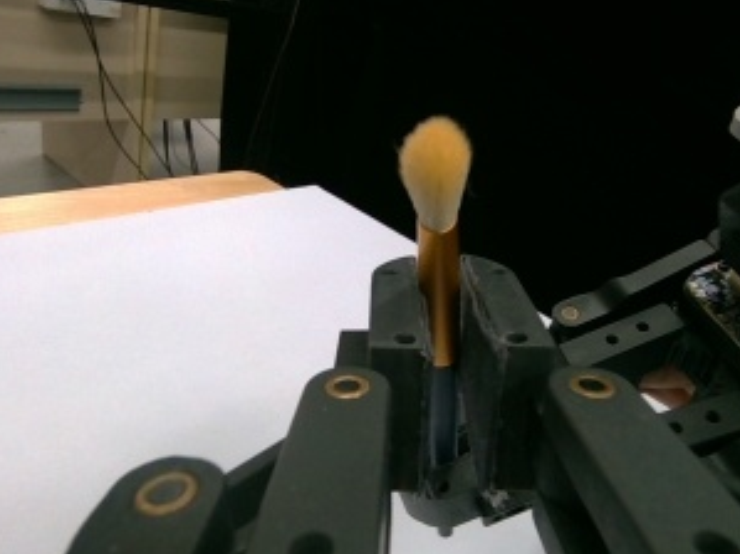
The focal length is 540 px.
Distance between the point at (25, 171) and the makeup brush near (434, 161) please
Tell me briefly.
204.7 cm
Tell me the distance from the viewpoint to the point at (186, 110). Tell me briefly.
About 163.8 cm from the camera.
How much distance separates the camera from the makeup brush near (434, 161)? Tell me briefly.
Approximately 8.0 cm.
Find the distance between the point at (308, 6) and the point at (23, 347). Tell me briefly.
About 124.7 cm, straight-line.
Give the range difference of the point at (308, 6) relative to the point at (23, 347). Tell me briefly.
Something like 102.7 cm.
